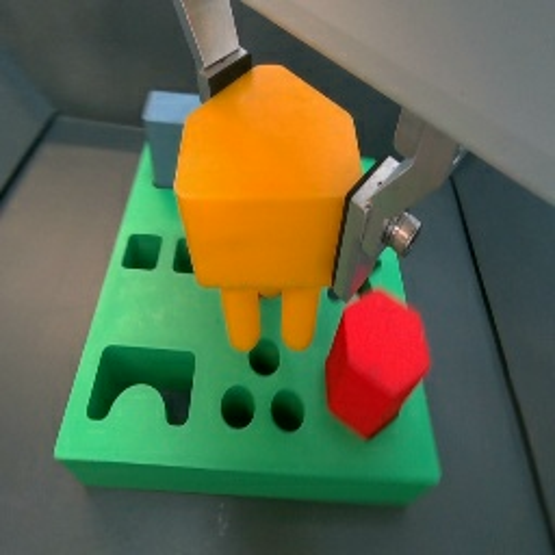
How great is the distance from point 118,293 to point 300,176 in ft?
0.611

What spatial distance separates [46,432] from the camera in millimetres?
244

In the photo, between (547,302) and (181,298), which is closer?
(181,298)

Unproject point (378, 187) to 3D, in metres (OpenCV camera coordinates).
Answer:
(0.031, -0.020, 0.099)

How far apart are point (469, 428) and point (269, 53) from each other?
337 millimetres

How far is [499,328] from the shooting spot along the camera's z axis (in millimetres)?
312

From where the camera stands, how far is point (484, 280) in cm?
33.9

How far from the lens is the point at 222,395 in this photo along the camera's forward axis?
217 millimetres

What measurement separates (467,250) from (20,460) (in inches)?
16.86

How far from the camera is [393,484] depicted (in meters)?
0.207

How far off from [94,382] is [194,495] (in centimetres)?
8.9

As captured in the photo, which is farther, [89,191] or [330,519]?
[89,191]

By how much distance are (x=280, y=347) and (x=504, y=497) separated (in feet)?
0.620

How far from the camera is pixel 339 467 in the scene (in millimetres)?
203

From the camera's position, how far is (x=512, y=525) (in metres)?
0.242

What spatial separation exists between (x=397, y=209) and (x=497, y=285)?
297mm

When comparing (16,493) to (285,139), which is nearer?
(285,139)

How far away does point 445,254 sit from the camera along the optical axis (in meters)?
0.361

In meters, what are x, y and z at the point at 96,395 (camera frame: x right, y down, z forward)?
(-0.113, 0.058, 0.218)

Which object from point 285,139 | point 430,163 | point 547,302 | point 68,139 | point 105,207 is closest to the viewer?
point 430,163

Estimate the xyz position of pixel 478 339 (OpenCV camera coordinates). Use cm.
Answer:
(19.4, 4.4, 31.4)

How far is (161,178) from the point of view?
296 mm

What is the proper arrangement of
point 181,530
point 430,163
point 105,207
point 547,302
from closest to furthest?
1. point 430,163
2. point 181,530
3. point 547,302
4. point 105,207
